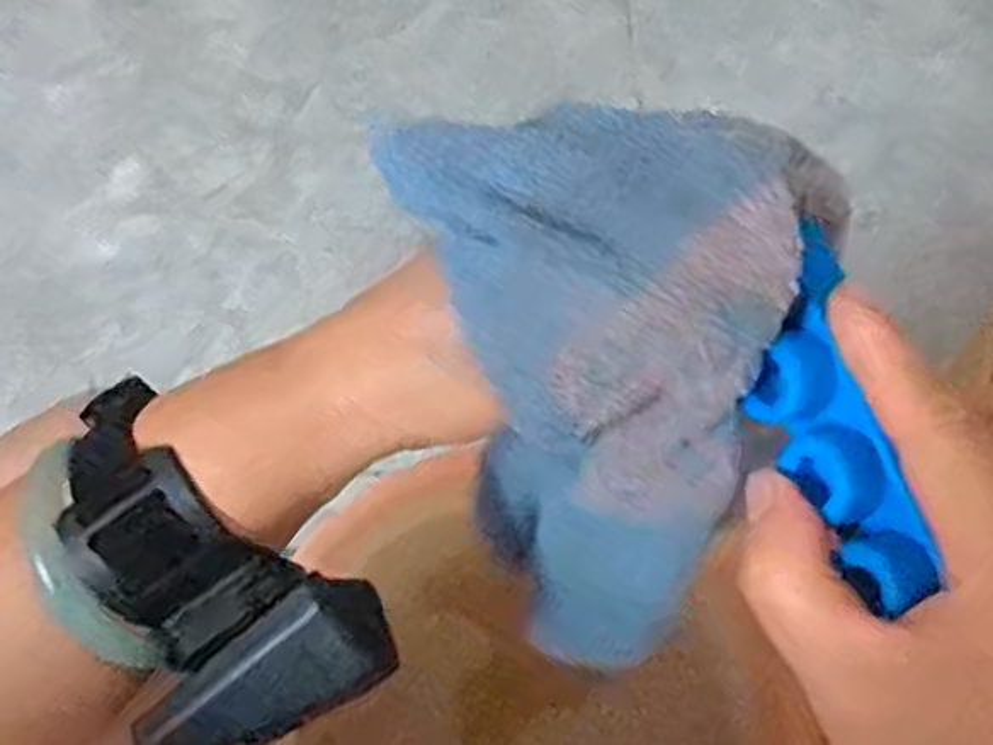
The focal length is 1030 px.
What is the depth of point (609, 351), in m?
0.26
